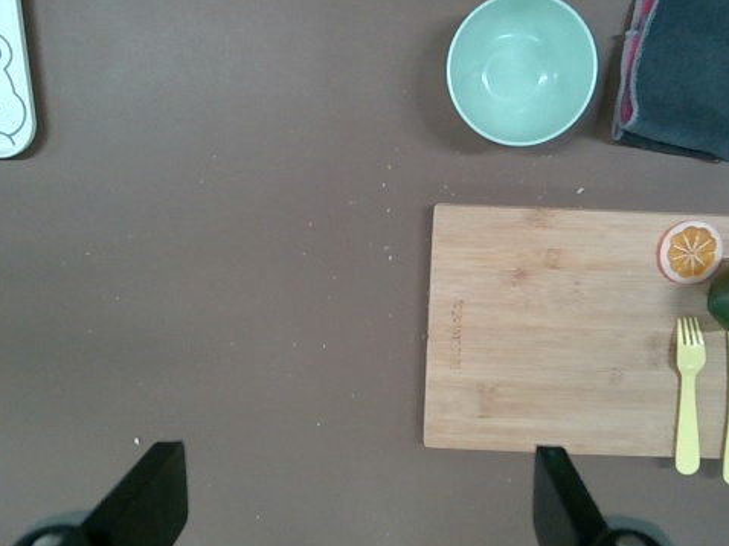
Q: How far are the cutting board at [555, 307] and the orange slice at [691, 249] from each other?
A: 130 mm.
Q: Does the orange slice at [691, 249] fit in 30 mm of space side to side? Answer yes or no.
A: No.
